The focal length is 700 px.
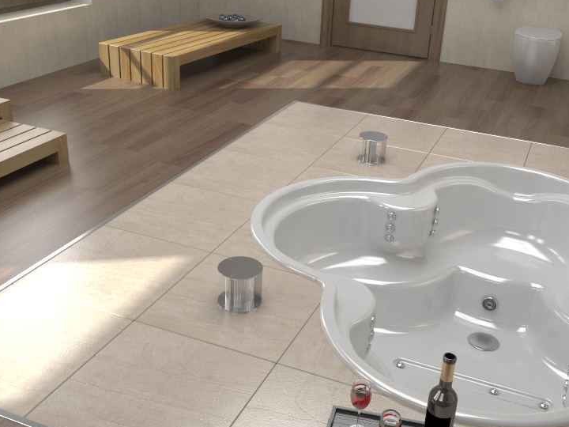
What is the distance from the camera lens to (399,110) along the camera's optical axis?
4.45 metres

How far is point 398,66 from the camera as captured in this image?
5.53 meters

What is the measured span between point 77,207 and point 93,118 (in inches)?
46.9

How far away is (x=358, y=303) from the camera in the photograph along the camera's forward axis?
2501 millimetres

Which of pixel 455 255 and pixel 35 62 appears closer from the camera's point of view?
pixel 455 255

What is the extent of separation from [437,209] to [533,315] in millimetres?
701

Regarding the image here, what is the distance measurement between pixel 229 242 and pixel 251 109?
1730 millimetres

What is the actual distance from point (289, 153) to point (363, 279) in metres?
0.80

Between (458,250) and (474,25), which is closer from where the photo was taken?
(458,250)

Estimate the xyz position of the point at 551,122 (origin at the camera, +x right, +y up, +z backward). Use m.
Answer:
(1.69, 0.57, -4.36)

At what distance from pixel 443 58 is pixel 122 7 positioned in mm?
2601

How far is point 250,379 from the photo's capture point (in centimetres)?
203

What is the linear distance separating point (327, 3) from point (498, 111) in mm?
2061

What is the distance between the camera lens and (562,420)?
6.21ft

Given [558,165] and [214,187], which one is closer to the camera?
[214,187]

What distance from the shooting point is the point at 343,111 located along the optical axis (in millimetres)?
4372

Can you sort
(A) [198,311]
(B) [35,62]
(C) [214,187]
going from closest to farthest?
(A) [198,311] → (C) [214,187] → (B) [35,62]

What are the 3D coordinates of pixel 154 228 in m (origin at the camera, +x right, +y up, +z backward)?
(-0.52, -0.06, -2.86)

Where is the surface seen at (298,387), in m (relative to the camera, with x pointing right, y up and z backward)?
(0.04, -0.50, -2.01)

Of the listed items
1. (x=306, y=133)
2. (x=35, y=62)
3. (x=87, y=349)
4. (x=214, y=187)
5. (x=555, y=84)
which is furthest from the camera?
(x=555, y=84)

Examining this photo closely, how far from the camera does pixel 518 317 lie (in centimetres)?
340

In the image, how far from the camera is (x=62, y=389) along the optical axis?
1977 millimetres

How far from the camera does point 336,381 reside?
2044 millimetres
